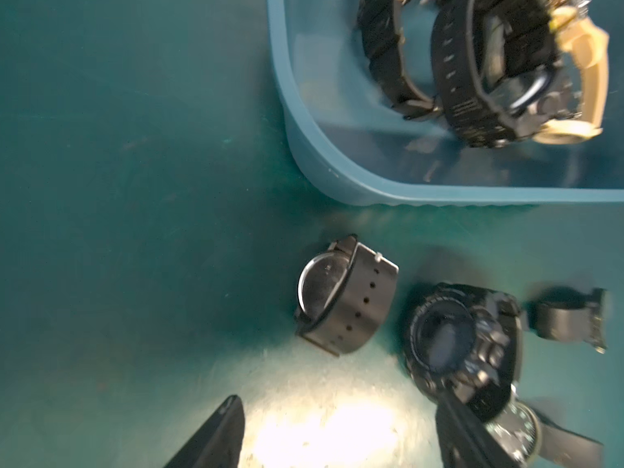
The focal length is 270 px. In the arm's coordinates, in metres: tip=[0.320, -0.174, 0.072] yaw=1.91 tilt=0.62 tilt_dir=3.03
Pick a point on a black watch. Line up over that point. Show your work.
Black watch: pixel (344, 297)
Going straight down, the gripper lands at: (309, 340)
Offset right in the image ≈ 0.005 m
Offset up in the image ≈ 0.028 m
Image right, in the arm's axes = (cos(yaw), sin(yaw)) = (cos(1.91), sin(1.91)) = (-0.333, 0.943)
Image up, in the arm's axes = (-sin(yaw), cos(yaw)) = (-0.943, -0.333)
Move = offset right * image right + offset up * image up = 0.005 * (-0.333, 0.943) + 0.028 * (-0.943, -0.333) = (-0.028, -0.005) m
Goal = tip + move = (0.320, -0.174) + (-0.028, -0.005) = (0.292, -0.179) m
Distance to move = sqrt((-0.028)^2 + (-0.005)^2) = 0.028 m
Lined up before moving (within 0.02 m)? 0.028 >= 0.02, so no
